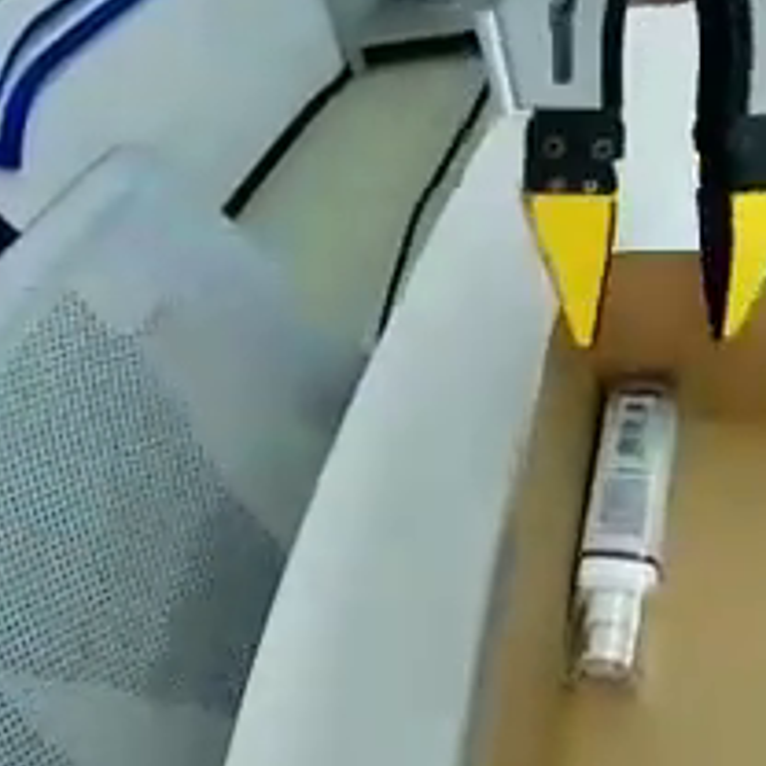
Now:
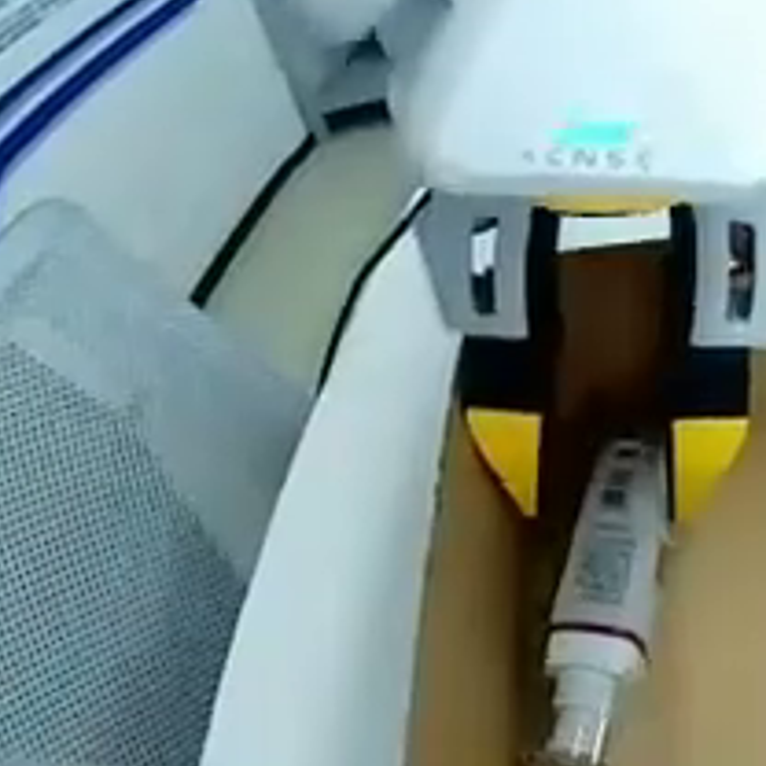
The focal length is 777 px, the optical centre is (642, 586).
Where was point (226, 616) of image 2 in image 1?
[274, 549]
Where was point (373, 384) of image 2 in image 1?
[433, 336]
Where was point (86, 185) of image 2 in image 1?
[125, 103]
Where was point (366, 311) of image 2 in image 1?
[420, 260]
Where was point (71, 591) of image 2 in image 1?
[122, 522]
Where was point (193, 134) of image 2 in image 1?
[231, 58]
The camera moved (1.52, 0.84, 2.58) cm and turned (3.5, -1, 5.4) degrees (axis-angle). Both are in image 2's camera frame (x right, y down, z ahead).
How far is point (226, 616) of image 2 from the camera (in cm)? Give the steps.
In image 1: (274, 549)
Lens distortion: too large to triangulate
Depth ≈ 31.9 cm
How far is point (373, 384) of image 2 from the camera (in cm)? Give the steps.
In image 1: (433, 336)
Lens distortion: too large to triangulate
Depth ≈ 33.3 cm
